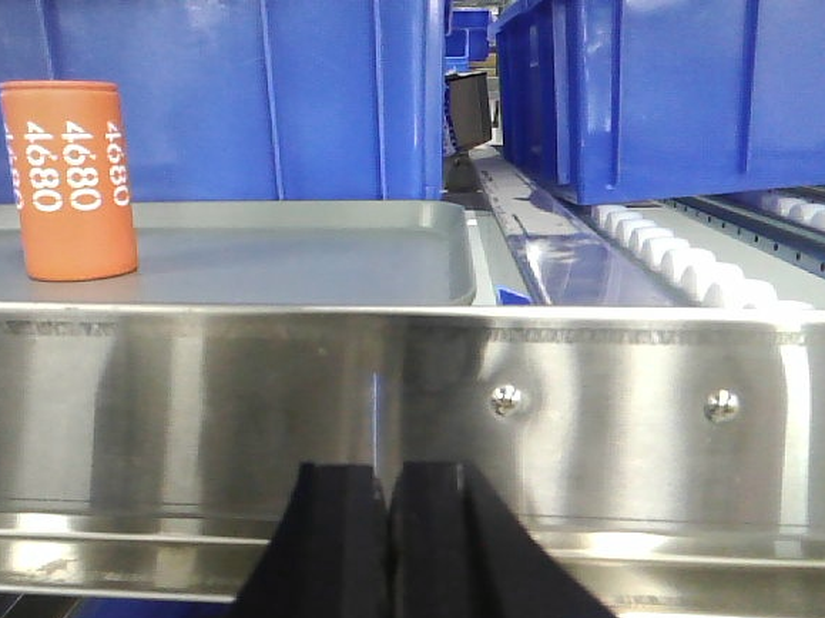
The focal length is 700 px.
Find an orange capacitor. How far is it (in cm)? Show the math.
Pixel: (67, 177)
Opposite edges: (57, 80), (86, 280)
Size in the image = √((86 − 57)² + (280 − 80)²) = 202 px
Physical size ≈ 8.2 cm
Distance from the camera = focal length × physical size / size in the image = 700 × 8.2 / 202 = 28.4 cm
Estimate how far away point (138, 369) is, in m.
0.202
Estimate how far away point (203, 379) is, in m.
0.200
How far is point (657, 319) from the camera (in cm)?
17.9
